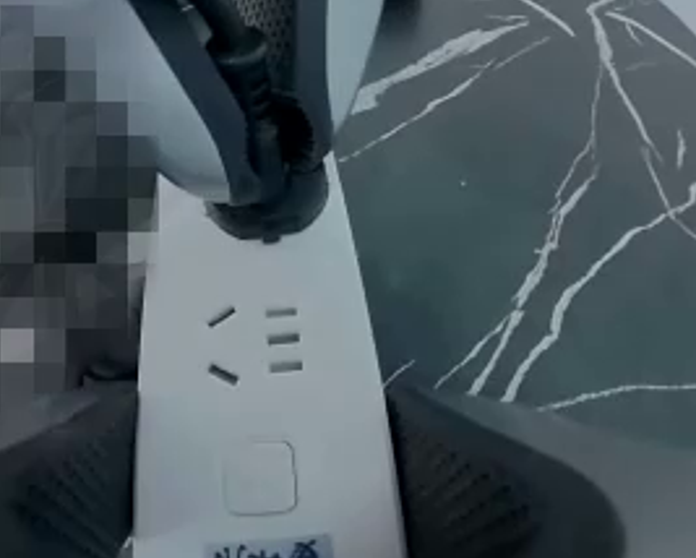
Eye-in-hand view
### Which is farther out, the spot at (196, 209) or the white power strip located at (269, 376)? Reply in plain English.
Ranking the spot at (196, 209) and the white power strip located at (269, 376) by depth, the farther comes out as the spot at (196, 209).

### Which is farther out, the black plug located at (264, 189) or the spot at (624, 311)? Reply in plain English.
Ranking the black plug located at (264, 189) and the spot at (624, 311) by depth, the farther comes out as the spot at (624, 311).

### Which is farther out, the spot at (178, 29) or the spot at (423, 337)? Reply in plain English.
Ranking the spot at (178, 29) and the spot at (423, 337) by depth, the farther comes out as the spot at (423, 337).

### Which is farther out, the spot at (209, 538) or the spot at (540, 113)? Reply in plain English.
Ranking the spot at (209, 538) and the spot at (540, 113) by depth, the farther comes out as the spot at (540, 113).

### Please estimate how far the white power strip located at (269, 376) lies from the black plug located at (264, 189). Reply in plain English.
The distance of the white power strip located at (269, 376) from the black plug located at (264, 189) is about 0.050 meters.

### What is the Euclidean distance between the spot at (196, 209) and the spot at (624, 311)? Reply in plain English.
The distance from the spot at (196, 209) to the spot at (624, 311) is 0.146 meters.

### Tell me how far into the scene the spot at (277, 89) sits, measured from the camera. Reply in plain English.
The camera sees the spot at (277, 89) at a depth of 0.087 meters.

### how far is the spot at (178, 29) from the spot at (423, 337) in real life
Reply in plain English.
The distance separating the spot at (423, 337) and the spot at (178, 29) is roughly 0.106 meters.

